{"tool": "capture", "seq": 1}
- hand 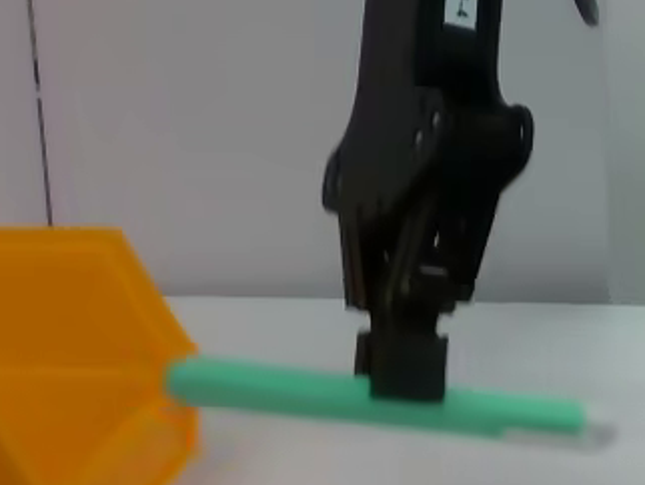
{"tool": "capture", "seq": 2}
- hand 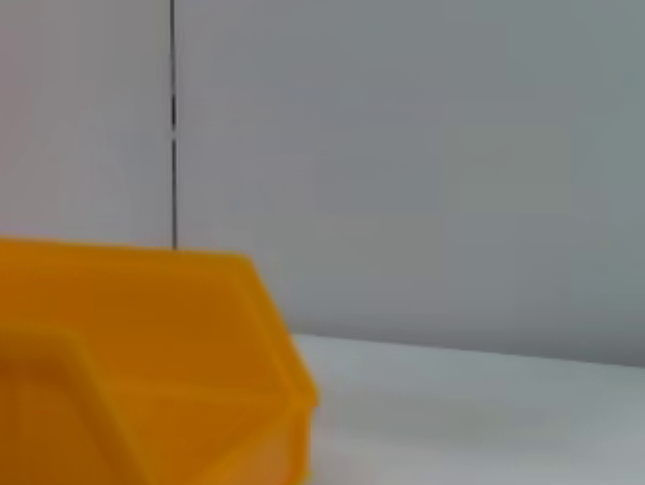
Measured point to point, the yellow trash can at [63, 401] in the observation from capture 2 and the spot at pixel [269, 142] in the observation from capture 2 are 19.2 in apart.
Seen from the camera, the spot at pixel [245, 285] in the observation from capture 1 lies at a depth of 34.4 in.
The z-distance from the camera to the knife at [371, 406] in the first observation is 15.4 in.
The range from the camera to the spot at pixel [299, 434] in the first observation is 23.9 in.
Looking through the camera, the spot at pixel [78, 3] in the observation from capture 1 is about 34.0 in away.
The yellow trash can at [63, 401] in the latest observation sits 16.4 in from the camera.
